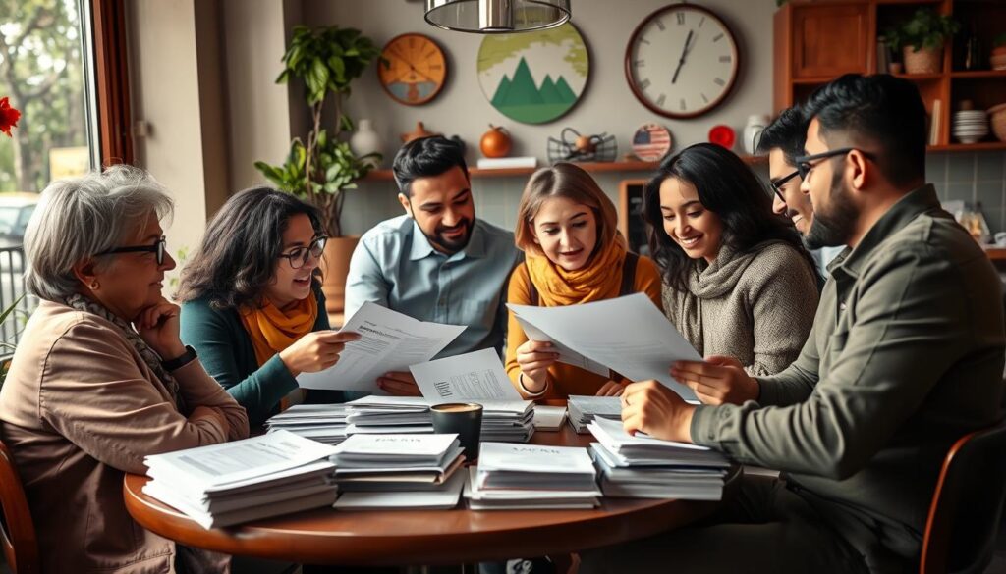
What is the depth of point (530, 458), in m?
1.277
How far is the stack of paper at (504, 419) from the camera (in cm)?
156.9
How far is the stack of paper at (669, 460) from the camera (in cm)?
124.2
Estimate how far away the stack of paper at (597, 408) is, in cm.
168.7
